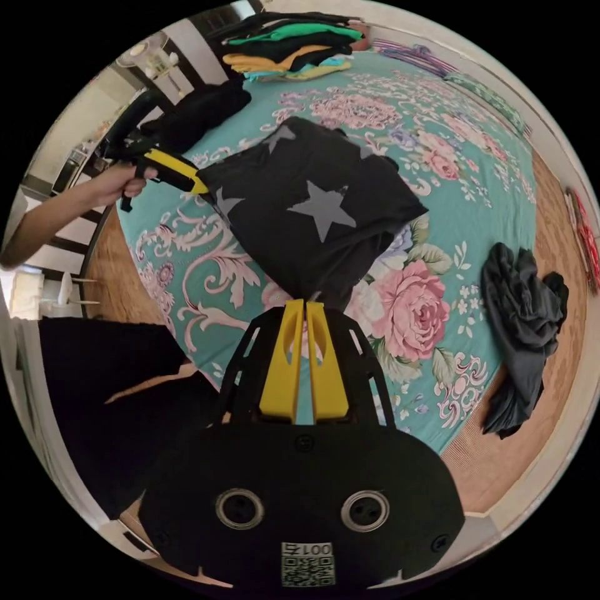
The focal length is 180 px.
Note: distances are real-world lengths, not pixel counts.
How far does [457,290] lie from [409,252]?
103 millimetres

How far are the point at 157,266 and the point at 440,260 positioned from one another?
1.655 ft

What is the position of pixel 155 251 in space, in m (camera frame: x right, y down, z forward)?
(-0.305, -0.114, 0.281)

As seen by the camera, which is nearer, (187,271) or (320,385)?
(320,385)

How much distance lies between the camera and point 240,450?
4.1 centimetres

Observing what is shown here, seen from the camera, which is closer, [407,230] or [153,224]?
[407,230]

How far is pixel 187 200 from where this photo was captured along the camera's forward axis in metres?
0.29

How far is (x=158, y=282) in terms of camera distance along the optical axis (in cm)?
27.2

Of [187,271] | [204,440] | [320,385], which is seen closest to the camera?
[204,440]

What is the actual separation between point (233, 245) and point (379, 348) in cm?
26.8

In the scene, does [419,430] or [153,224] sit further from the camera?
[153,224]

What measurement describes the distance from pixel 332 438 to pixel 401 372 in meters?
0.22

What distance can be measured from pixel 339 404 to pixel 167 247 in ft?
1.27

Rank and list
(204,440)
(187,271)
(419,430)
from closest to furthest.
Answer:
(204,440) < (419,430) < (187,271)

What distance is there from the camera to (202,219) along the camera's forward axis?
10.79 inches

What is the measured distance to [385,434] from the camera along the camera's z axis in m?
0.04

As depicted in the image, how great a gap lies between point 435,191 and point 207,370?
498 mm

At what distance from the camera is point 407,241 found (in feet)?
0.74

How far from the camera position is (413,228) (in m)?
0.22

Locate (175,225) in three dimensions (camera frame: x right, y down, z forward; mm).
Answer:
(-258, -165, 282)

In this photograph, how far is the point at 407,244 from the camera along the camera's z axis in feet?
0.74

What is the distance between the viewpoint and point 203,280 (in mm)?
259

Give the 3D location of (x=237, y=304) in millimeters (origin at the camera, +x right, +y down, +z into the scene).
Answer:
(-95, -3, 248)
